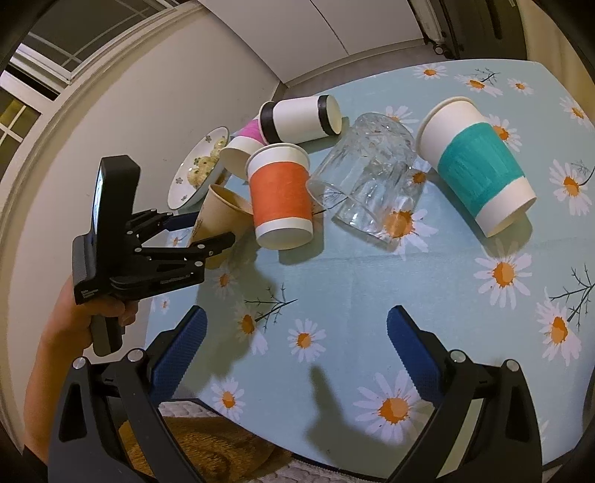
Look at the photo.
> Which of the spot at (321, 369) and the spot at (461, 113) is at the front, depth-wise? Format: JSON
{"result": "spot at (461, 113)"}
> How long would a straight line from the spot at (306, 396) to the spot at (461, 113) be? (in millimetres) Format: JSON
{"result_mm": 262}
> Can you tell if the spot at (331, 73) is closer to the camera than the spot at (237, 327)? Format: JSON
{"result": false}
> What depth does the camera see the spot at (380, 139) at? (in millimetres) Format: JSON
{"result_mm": 158}
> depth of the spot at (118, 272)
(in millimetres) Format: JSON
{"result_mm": 143}
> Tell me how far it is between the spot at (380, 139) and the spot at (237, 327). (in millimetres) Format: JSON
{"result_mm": 243}
